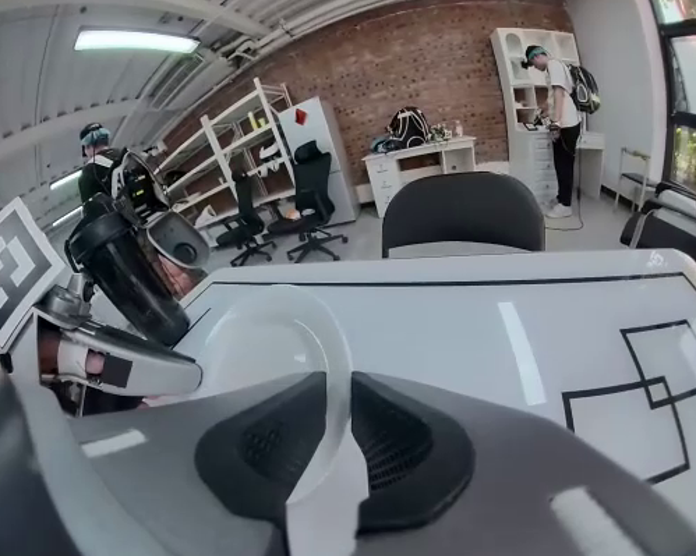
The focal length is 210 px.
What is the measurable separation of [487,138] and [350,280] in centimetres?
297.5

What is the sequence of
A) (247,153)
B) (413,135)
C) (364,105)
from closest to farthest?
(413,135) < (364,105) < (247,153)

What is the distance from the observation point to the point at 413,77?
1.796 metres

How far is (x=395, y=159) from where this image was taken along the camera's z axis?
203.6 cm

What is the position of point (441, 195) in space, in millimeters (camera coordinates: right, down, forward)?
(254, -220, 521)

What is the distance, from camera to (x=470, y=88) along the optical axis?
1.709 meters

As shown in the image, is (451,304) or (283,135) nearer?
(451,304)

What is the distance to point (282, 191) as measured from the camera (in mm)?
2855

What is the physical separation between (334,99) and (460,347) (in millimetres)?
3041

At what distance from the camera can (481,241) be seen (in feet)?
1.680

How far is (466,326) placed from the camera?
0.154 meters

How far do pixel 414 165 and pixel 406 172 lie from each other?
136 mm

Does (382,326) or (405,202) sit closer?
(382,326)

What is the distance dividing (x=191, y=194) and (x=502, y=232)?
466.5 cm

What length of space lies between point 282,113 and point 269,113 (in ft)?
0.480

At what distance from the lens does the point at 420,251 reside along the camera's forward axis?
1.959 ft

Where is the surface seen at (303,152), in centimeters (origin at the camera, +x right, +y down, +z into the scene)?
(-44.1, -125.5, 188.0)

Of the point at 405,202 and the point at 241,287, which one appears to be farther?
the point at 405,202

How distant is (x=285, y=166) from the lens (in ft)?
8.157

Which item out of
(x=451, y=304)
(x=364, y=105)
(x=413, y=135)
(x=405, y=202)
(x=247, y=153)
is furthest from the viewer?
(x=247, y=153)

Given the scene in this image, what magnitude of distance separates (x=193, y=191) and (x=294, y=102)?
257.0 centimetres

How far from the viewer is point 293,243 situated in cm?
257.1

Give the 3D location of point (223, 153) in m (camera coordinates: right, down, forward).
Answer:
(-1.640, -1.638, 2.275)
